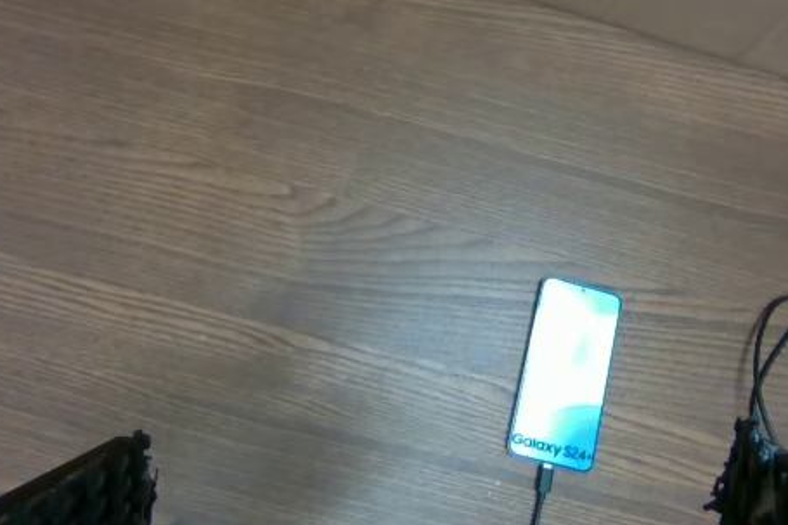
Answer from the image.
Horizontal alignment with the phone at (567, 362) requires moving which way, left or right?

right

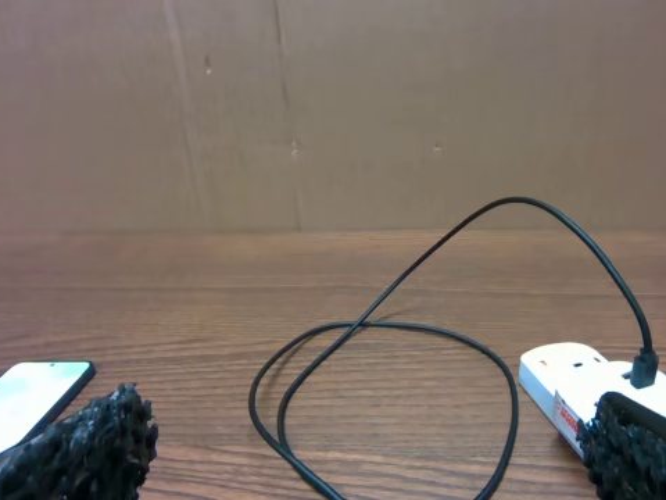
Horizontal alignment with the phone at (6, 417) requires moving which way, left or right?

left

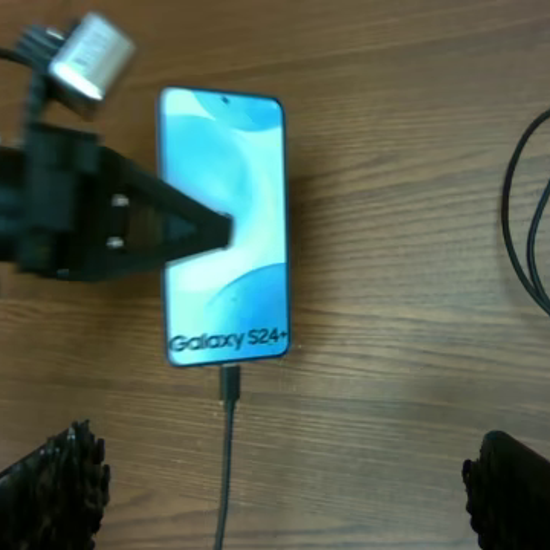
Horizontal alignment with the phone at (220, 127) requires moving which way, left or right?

left

